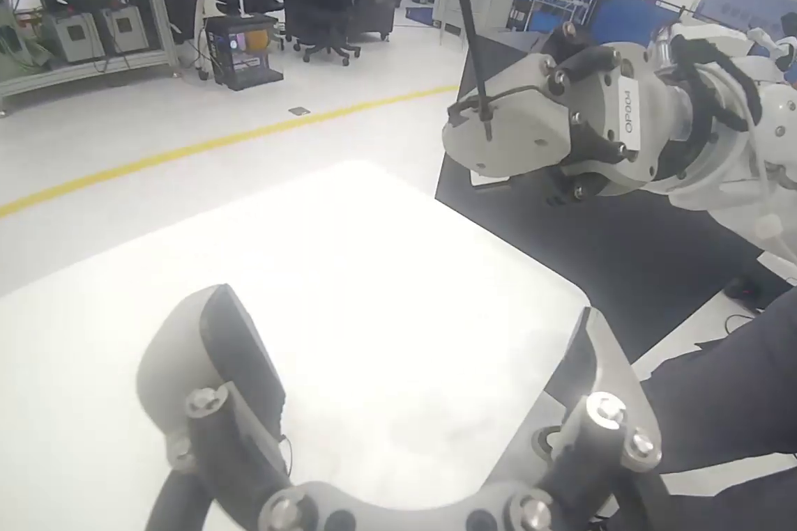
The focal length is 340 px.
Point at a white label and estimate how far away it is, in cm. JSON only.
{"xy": [629, 93], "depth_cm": 17.2}
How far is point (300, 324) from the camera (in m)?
0.447
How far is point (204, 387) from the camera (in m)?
0.076
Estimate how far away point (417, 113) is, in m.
2.784
